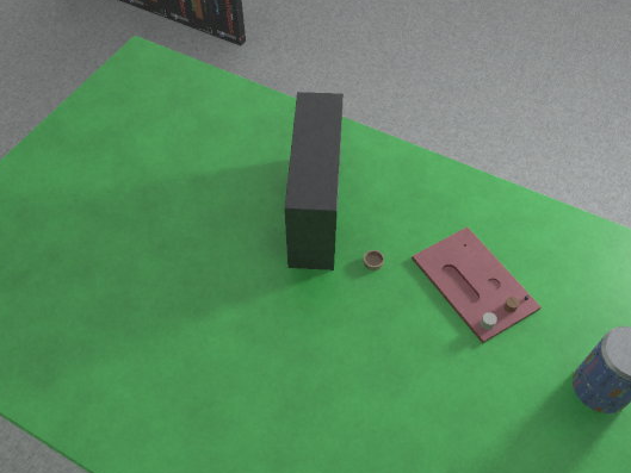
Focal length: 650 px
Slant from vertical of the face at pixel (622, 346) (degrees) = 90 degrees
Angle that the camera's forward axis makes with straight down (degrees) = 36 degrees
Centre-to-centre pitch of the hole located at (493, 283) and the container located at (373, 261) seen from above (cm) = 18 centimeters
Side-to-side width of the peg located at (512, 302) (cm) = 2 centimeters
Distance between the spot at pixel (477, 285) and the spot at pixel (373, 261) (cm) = 15 centimeters
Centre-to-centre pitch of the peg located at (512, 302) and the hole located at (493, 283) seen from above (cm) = 4 centimeters
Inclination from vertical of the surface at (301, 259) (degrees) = 0 degrees
